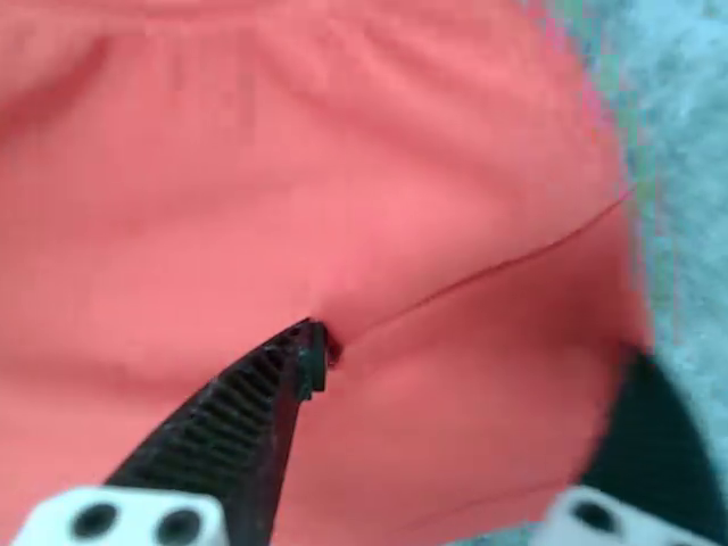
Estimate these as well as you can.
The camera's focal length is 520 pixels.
| viewer distance to the spot at pixel (691, 306) | 120 millimetres |
| proximity winner the spot at pixel (677, 294) vs the spot at pixel (263, 455) | the spot at pixel (263, 455) |
| nearer item, the spot at pixel (140, 494) vs the spot at pixel (697, 330) | the spot at pixel (140, 494) |
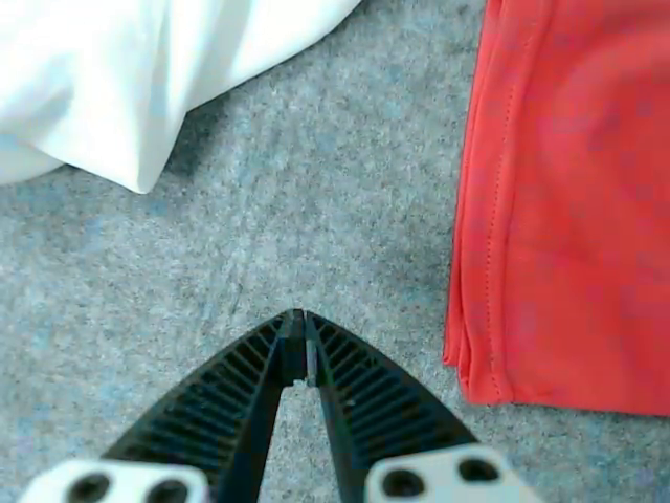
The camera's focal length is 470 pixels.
| viewer distance to the spot at pixel (402, 232) | 183 millimetres |
| proximity winner the spot at pixel (586, 409) vs the spot at pixel (296, 341) | the spot at pixel (296, 341) |
| nearer item, the spot at pixel (626, 100) vs the spot at pixel (99, 29) | the spot at pixel (99, 29) |
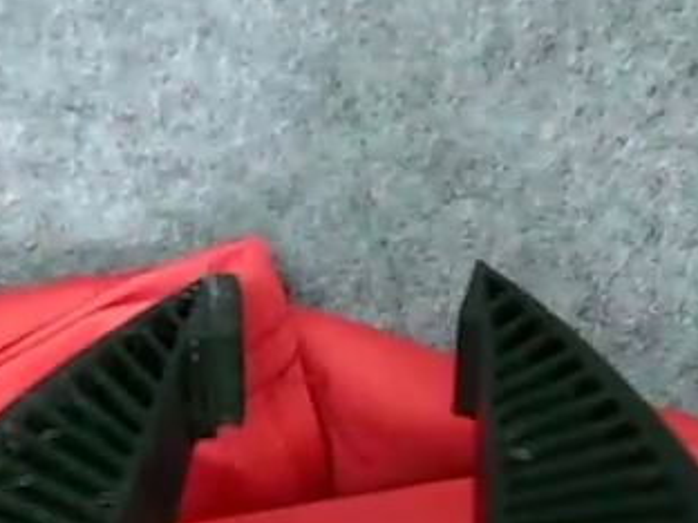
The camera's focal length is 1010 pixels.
| viewer distance to the spot at pixel (379, 193) | 163 millimetres |
| proximity winner the spot at pixel (569, 70) vs the spot at pixel (72, 392) | the spot at pixel (72, 392) |
| nearer item, the spot at pixel (12, 217) vs the spot at pixel (582, 461) | the spot at pixel (582, 461) |
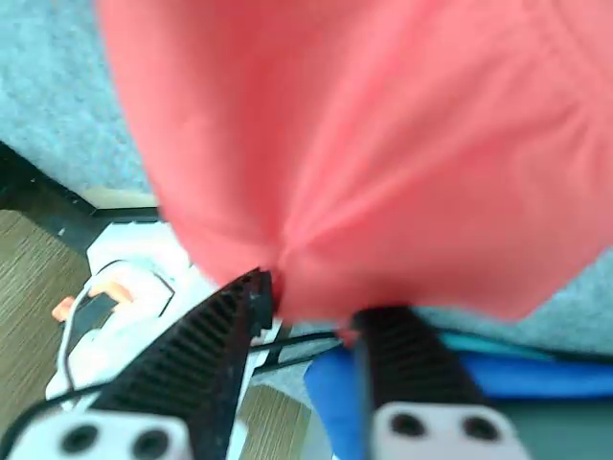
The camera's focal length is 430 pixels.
| viewer distance to the spot at pixel (155, 393) | 86 millimetres |
| proximity winner the spot at pixel (170, 244) vs the spot at pixel (435, 445) | the spot at pixel (435, 445) |
| nearer item, the spot at pixel (586, 434) vs the spot at pixel (124, 206) | the spot at pixel (586, 434) |
